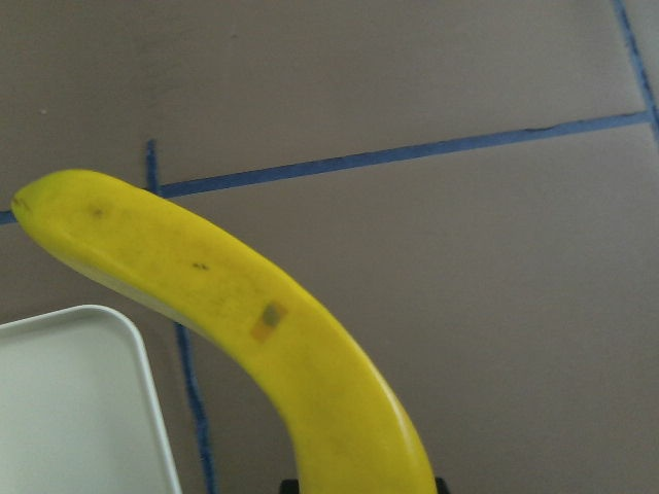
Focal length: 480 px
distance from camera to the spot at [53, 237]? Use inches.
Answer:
5.7
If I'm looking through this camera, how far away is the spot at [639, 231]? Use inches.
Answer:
14.9
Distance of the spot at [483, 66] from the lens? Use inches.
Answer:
15.0
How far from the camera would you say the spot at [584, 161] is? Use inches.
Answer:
15.0
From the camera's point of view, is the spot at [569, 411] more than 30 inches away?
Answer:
no
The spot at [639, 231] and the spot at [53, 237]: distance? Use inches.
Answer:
15.9
